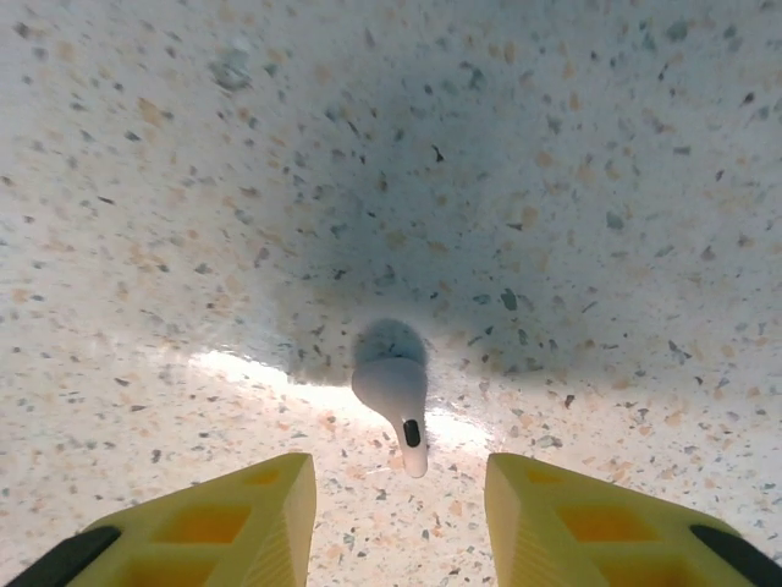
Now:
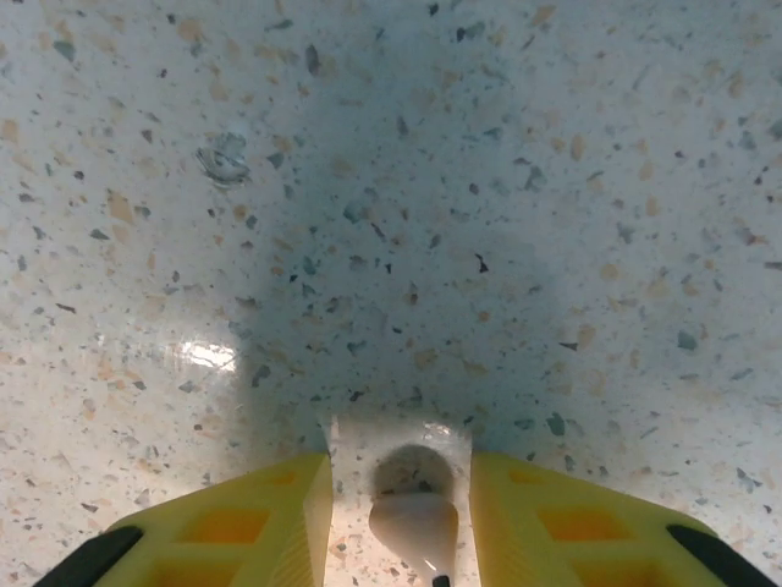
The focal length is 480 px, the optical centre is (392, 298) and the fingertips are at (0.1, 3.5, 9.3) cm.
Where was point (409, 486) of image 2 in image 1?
[387, 358]
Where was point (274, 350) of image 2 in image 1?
[272, 234]
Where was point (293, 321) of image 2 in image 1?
[287, 207]
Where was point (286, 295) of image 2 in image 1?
[281, 185]
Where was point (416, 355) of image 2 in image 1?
[388, 236]
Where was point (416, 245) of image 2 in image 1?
[383, 139]
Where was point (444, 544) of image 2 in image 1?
[413, 398]
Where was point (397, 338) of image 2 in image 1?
[372, 221]
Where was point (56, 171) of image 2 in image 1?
[101, 84]
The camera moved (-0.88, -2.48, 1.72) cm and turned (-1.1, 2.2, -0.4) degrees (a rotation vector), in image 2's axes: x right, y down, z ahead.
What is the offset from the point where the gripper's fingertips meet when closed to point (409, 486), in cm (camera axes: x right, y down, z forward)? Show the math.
Match in image 1: (387, 358)
Lens distortion: small
Without the rotation = (387, 358) rotated by (1.1, -2.2, 0.4) degrees = (368, 349)
Disparity in y = 349 - 486 = -137 px
Pixels from centre = 349 - 298 = 51 px
Depth = (focal length * move down - pixels from centre * move ahead) / disparity = (480 * (-2.48) - 51 * 1.72) / (-137) = (-1190.4 - 87.72) / (-137) = -1278.12 / (-137) = 9.3 cm
Right of the camera = (x - centre x) * depth / focal length = (409 - 392) * 9.3 / 480 = 0.3 cm
Down from the camera = (y - centre y) * depth / focal length = (486 - 298) * 9.3 / 480 = 3.6 cm
From the fingertips = (right, down, depth) - fingertips = (0.3, 3.6, 9.3) - (0.1, 3.5, 9.3) = (0.2, 0.1, 0.0) cm
Would the fingertips close on that exact spot? yes
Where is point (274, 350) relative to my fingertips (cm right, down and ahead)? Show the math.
Match in image 1: (272, 234)
Lens distortion: small
Without the rotation = (272, 234) rotated by (1.1, -2.2, 0.4) degrees = (252, 223)
Disparity in y = 223 - 350 = -127 px
Pixels from centre = 223 - 298 = -75 px
Depth = (focal length * move down - pixels from centre * move ahead) / disparity = (480 * (-2.48) - (-75) * 1.72) / (-127) = (-1190.4 - (-129)) / (-127) = -1061.4 / (-127) = 8.4 cm
Right of the camera = (x - centre x) * depth / focal length = (274 - 392) * 8.4 / 480 = -2.1 cm
Down from the camera = (y - centre y) * depth / focal length = (350 - 298) * 8.4 / 480 = 0.9 cm
From the fingertips = (right, down, depth) - fingertips = (-2.1, 0.9, 8.4) - (0.1, 3.5, 9.3) = (-2.2, -2.6, -0.9) cm
Would the fingertips close on that exact spot? no
